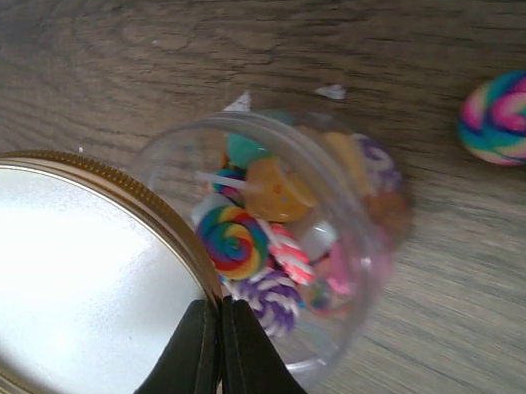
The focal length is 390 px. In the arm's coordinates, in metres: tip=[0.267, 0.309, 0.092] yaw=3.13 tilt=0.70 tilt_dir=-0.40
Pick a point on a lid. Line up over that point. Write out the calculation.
Lid: pixel (48, 277)
Where the gripper would land: (287, 275)
Offset right in the image ≈ -0.044 m
Offset up in the image ≈ 0.005 m
Image right, in the arm's axes = (cos(yaw), sin(yaw)) = (cos(3.13), sin(3.13)) = (-1.000, 0.012)
Image up, in the arm's axes = (-sin(yaw), cos(yaw)) = (-0.012, -1.000)
Move = offset right · image right + offset up · image up = -0.044 · (-1.000, 0.012) + 0.005 · (-0.012, -1.000) = (0.044, -0.006) m
Goal = tip + move = (0.267, 0.309) + (0.044, -0.006) = (0.311, 0.303) m
Distance to move = √(0.044² + (-0.006)²) = 0.044 m
Lined up before the move (within 0.02 m)? 0.044 ≥ 0.02, so no
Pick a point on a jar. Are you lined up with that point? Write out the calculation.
Jar: pixel (304, 199)
Where the gripper would land: (287, 275)
Offset right in the image ≈ 0.005 m
Offset up in the image ≈ 0.025 m
Image right, in the arm's axes = (cos(yaw), sin(yaw)) = (cos(3.13), sin(3.13)) = (-1.000, 0.012)
Image up, in the arm's axes = (-sin(yaw), cos(yaw)) = (-0.012, -1.000)
Move = offset right · image right + offset up · image up = 0.005 · (-1.000, 0.012) + 0.025 · (-0.012, -1.000) = (-0.005, -0.025) m
Goal = tip + move = (0.267, 0.309) + (-0.005, -0.025) = (0.262, 0.284) m
Distance to move = √((-0.005)² + (-0.025)²) = 0.025 m
Lined up (within 0.02 m)? 0.025 ≥ 0.02, so no
